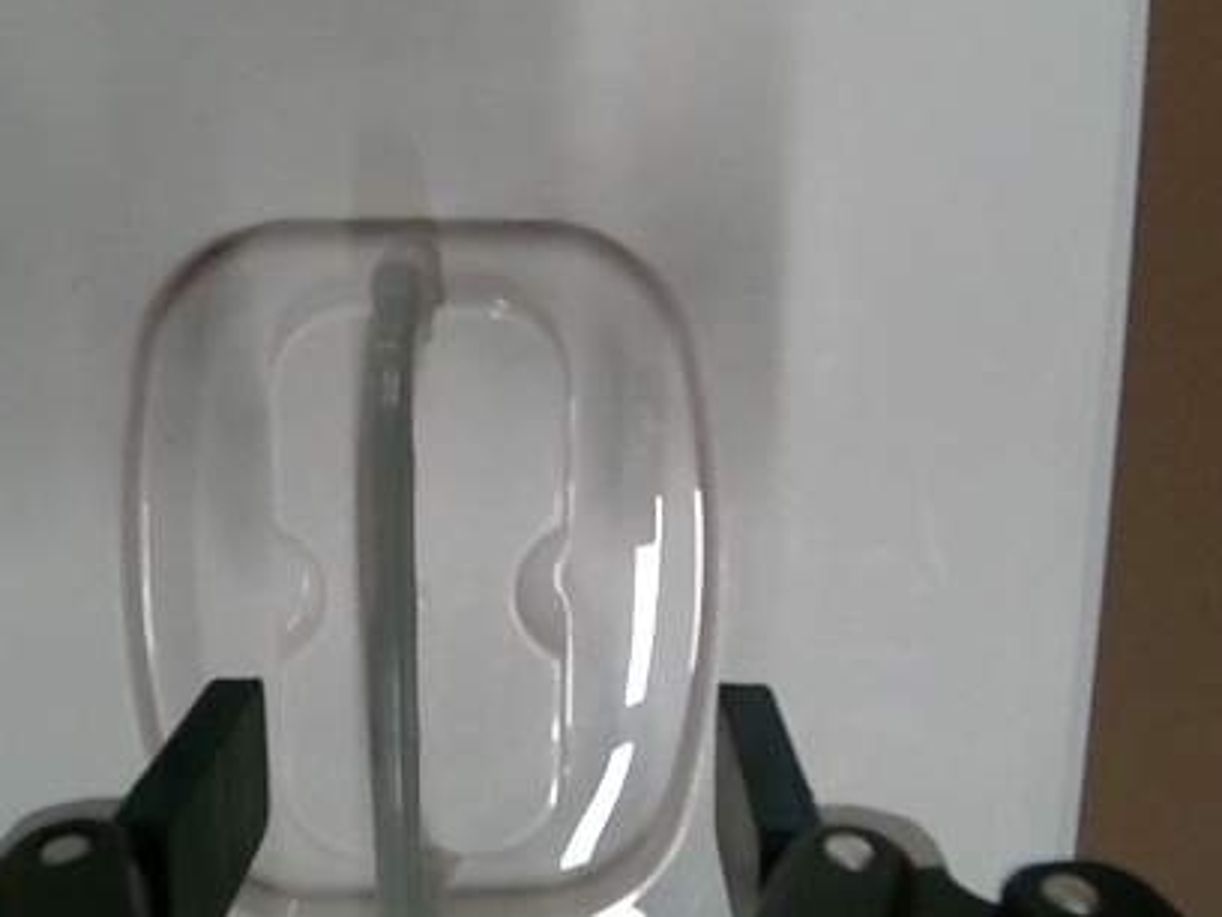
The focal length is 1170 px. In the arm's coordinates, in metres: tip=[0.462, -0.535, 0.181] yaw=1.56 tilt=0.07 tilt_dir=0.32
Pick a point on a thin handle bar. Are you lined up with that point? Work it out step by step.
Thin handle bar: at (387, 627)
Going straight down, the gripper lands at: (495, 676)
Error right in the image: about -0.017 m
Error up in the image: about 0.009 m
Image right, in the arm's axes = (cos(yaw), sin(yaw)) = (cos(1.56), sin(1.56)) = (0.011, 1.000)
Image up, in the arm's axes = (-sin(yaw), cos(yaw)) = (-1.000, 0.011)
Move = error right * image right + error up * image up = -0.017 * (0.011, 1.000) + 0.009 * (-1.000, 0.011) = (-0.009, -0.017) m
Target = tip + move = (0.462, -0.535) + (-0.009, -0.017) = (0.453, -0.552) m
Length of the move = sqrt((-0.009)^2 + (-0.017)^2) = 0.019 m
Lined up (within 0.02 m)? 0.019 < 0.02, so yes
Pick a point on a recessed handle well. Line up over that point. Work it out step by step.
Recessed handle well: at (627, 507)
Going straight down, the gripper lands at: (495, 676)
Error right in the image: about 0.023 m
Error up in the image: about 0.029 m
Image right, in the arm's axes = (cos(yaw), sin(yaw)) = (cos(1.56), sin(1.56)) = (0.011, 1.000)
Image up, in the arm's axes = (-sin(yaw), cos(yaw)) = (-1.000, 0.011)
Move = error right * image right + error up * image up = 0.023 * (0.011, 1.000) + 0.029 * (-1.000, 0.011) = (-0.029, 0.023) m
Target = tip + move = (0.462, -0.535) + (-0.029, 0.023) = (0.433, -0.512) m
Length of the move = sqrt((-0.029)^2 + 0.023^2) = 0.037 m
Lined up before the move (within 0.02 m)? 0.037 >= 0.02, so no
